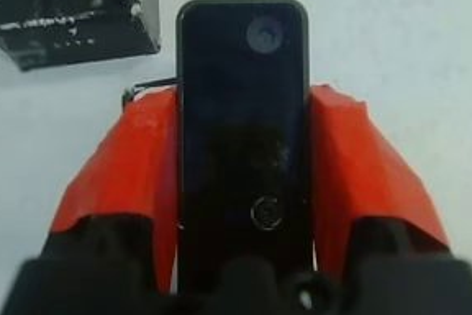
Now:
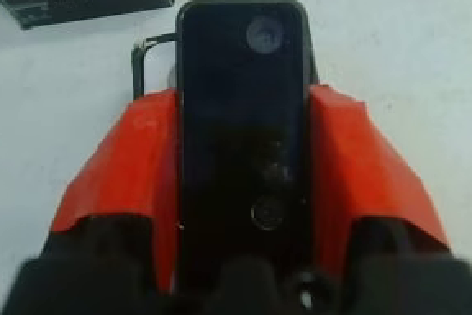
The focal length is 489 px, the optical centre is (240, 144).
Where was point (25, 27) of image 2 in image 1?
[24, 69]
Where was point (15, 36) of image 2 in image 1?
[14, 78]
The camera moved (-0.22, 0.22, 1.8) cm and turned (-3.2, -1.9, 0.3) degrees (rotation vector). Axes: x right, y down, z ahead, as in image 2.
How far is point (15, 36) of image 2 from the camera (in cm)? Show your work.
Same point in image 1: (14, 78)
Lens distortion: small
Without the rotation = (14, 78) rotated by (3.2, 1.9, -0.3) degrees = (31, 52)
Disparity in x = 31 - 15 = 16 px
Pixels from centre = 31 - 240 = -209 px
Depth = (focal length * move right - pixels from centre * move ahead) / disparity = (489 * (-0.22) - (-209) * 1.8) / 16 = (-107.58 - (-376.2)) / 16 = 268.62 / 16 = 16.8 cm
